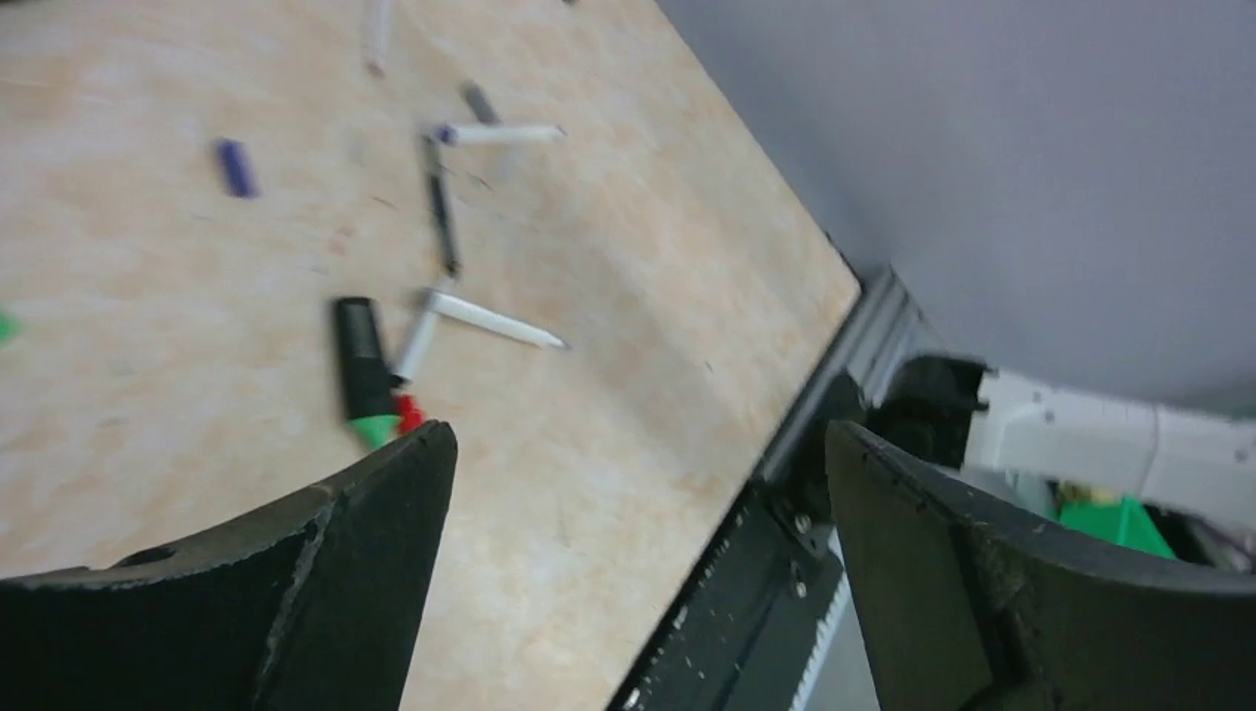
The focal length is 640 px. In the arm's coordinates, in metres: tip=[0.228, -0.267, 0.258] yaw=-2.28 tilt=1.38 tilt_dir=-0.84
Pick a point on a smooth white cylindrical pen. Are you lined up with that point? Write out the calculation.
Smooth white cylindrical pen: pixel (455, 134)
Spot straight below the gripper: (377, 570)
Error right in the image ≈ -0.004 m
Error up in the image ≈ 0.293 m
Image right, in the arm's axes = (cos(yaw), sin(yaw)) = (cos(-2.28), sin(-2.28)) = (-0.651, -0.759)
Image up, in the arm's axes = (-sin(yaw), cos(yaw)) = (0.759, -0.651)
Move = error right · image right + error up · image up = -0.004 · (-0.651, -0.759) + 0.293 · (0.759, -0.651) = (0.225, -0.188) m
New position = tip + move = (0.228, -0.267) + (0.225, -0.188) = (0.453, -0.455) m
Length of the move = √(0.225² + (-0.188)²) = 0.293 m
Lined up (within 0.02 m)? 0.293 ≥ 0.02, so no
